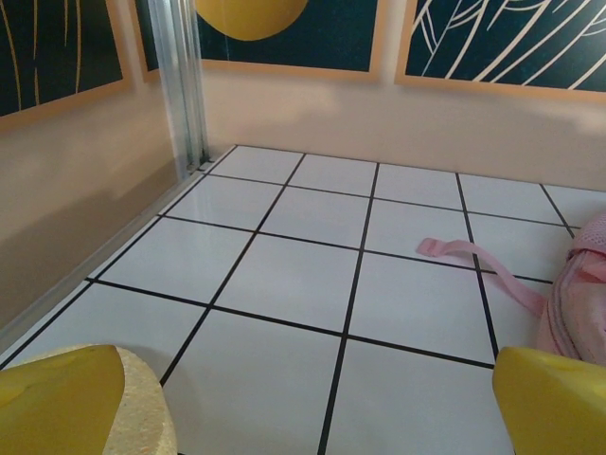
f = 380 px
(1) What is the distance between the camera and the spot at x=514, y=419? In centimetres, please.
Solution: 8.5
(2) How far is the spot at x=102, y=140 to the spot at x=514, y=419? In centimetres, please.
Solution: 42.1
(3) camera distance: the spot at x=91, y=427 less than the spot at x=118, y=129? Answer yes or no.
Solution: Yes.
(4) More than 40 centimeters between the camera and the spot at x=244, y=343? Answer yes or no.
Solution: No.
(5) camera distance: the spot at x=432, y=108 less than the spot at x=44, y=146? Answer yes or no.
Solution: No.
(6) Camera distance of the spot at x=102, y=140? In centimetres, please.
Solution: 38.9
